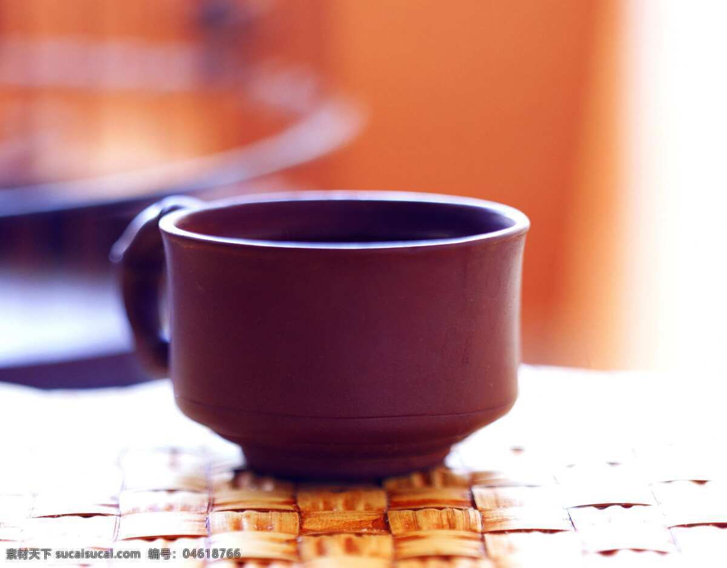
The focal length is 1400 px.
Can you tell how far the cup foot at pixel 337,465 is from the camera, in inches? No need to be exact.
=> 11 in.
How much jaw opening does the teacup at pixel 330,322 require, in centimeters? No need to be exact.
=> 8 cm.
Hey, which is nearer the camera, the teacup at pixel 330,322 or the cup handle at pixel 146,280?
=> The teacup.
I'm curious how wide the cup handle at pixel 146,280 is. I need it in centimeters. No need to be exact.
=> 1 cm.
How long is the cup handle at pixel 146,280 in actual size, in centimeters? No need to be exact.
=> 4 cm.
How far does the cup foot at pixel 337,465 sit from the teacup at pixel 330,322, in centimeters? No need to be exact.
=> 3 cm.
